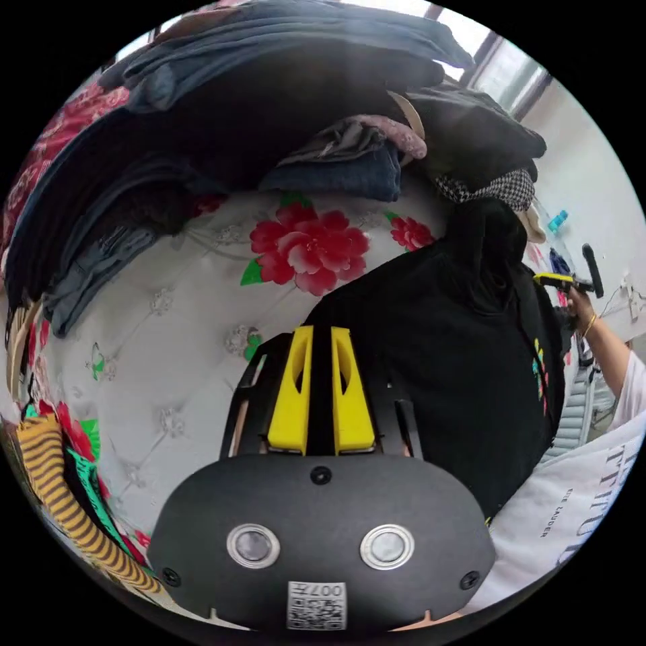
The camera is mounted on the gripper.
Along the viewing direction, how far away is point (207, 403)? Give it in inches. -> 7.2 in
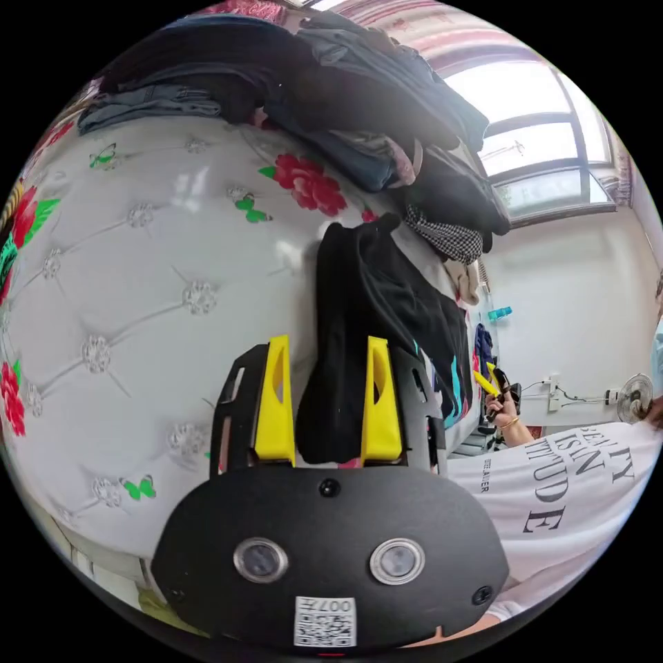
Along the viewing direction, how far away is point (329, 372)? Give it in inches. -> 9.9 in
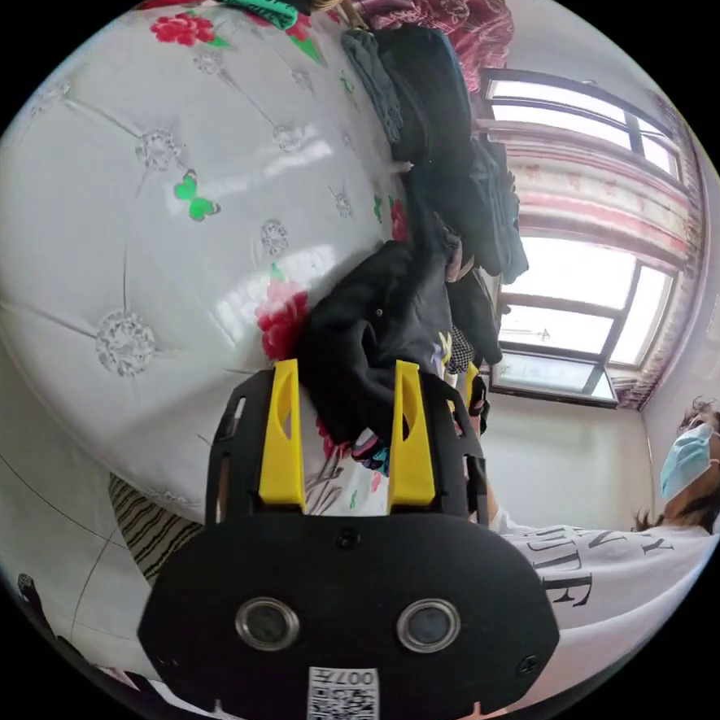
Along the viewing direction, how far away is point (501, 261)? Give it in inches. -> 23.3 in
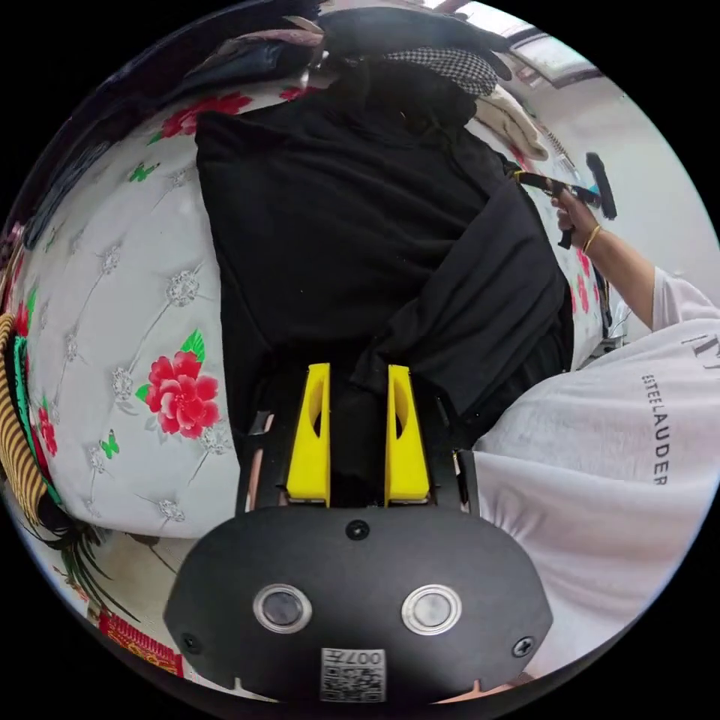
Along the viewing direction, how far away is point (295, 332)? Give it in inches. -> 6.9 in
